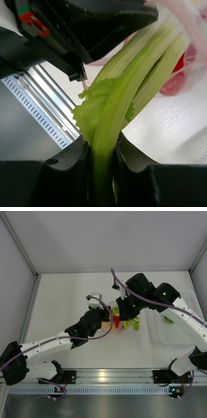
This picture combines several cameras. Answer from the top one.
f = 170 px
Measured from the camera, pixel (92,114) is 4.1 inches away.
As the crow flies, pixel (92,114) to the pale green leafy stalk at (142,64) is 1.9 inches.
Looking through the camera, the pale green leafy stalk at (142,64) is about 4.5 inches away.
